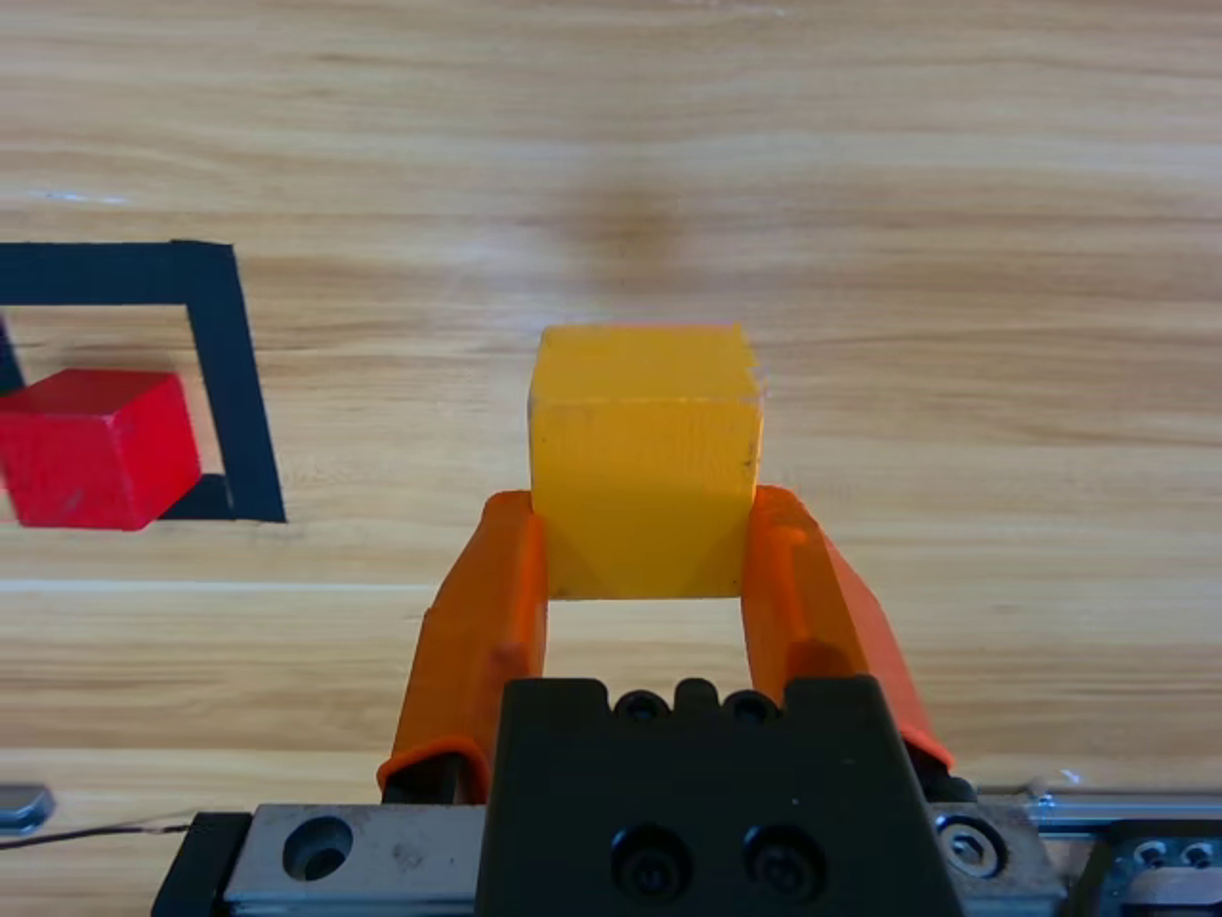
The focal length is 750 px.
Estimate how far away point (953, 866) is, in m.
0.074
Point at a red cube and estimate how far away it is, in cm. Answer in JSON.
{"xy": [100, 453], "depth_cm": 22.3}
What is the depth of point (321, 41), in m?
0.209
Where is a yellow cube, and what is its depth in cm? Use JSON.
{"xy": [646, 415], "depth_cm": 12.6}
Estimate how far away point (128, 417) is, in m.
0.227
